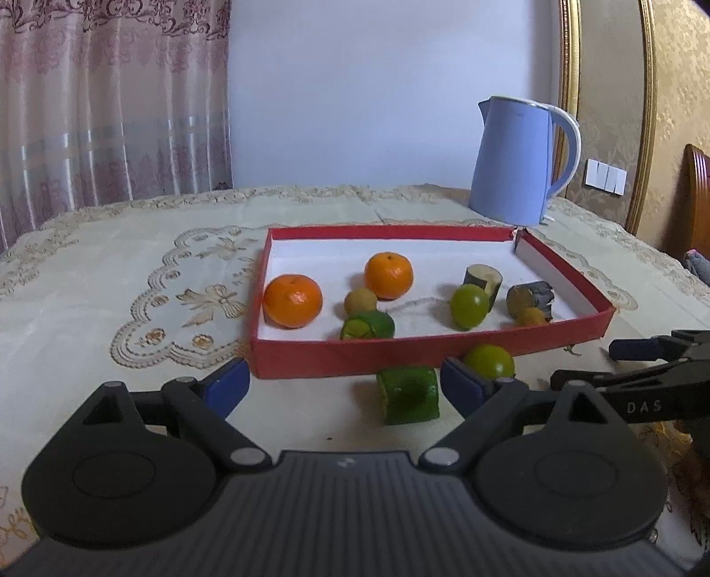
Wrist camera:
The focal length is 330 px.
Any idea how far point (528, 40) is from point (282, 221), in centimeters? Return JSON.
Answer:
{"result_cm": 107.6}
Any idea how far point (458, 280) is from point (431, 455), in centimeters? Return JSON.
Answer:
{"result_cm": 29.1}
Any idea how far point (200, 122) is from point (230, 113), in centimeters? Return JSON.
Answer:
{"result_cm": 13.5}
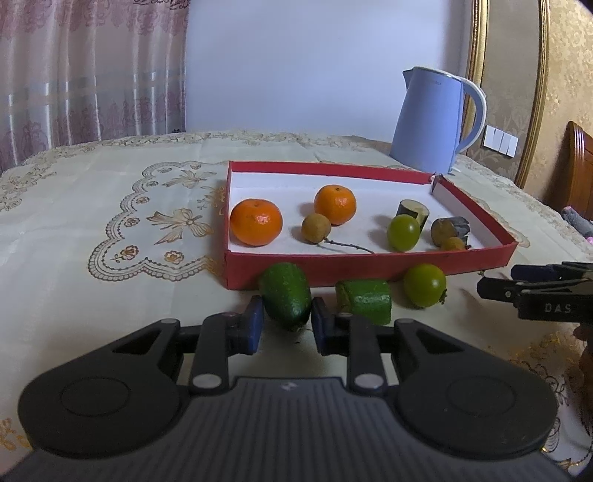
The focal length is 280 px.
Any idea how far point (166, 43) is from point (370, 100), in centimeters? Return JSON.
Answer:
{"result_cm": 95.2}
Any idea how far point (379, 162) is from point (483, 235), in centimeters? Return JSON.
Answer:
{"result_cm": 29.1}
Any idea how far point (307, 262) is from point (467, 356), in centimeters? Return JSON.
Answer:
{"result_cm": 13.1}
